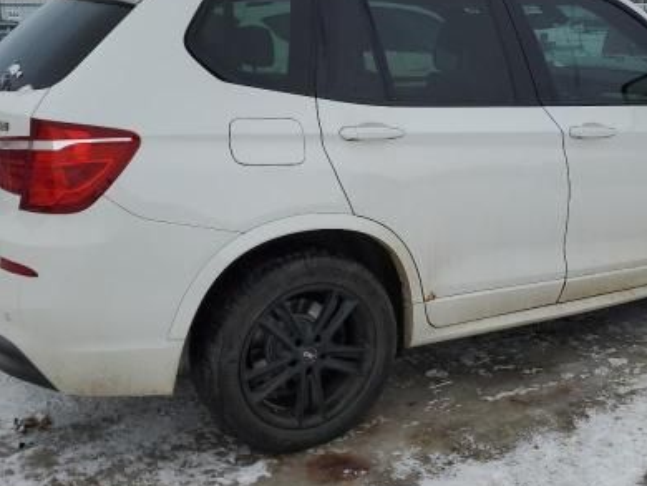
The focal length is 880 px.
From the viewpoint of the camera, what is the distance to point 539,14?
365 cm

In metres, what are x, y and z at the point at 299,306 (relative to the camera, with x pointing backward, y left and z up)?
(-3.24, 0.09, -0.23)

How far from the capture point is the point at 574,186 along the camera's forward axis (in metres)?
3.60

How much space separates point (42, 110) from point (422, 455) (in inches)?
70.7

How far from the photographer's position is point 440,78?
3399mm

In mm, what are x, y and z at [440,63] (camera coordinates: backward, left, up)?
(-3413, -456, 701)

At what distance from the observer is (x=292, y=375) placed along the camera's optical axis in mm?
3253

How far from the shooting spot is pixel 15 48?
11.1 ft

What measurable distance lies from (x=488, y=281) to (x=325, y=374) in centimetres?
75

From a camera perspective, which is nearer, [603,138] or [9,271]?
[9,271]

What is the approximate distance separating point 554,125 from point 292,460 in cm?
168

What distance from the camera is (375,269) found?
11.3ft

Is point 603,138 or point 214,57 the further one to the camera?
point 603,138

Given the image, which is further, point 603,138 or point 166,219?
point 603,138

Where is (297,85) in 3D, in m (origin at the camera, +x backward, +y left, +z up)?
(-3.13, 0.09, 0.56)

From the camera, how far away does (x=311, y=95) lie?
10.3 ft

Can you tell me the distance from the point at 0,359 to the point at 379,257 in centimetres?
139

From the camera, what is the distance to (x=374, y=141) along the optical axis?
319 centimetres

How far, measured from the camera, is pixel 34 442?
350 cm

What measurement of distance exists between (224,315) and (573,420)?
147 centimetres

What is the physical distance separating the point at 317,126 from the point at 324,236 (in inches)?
16.1
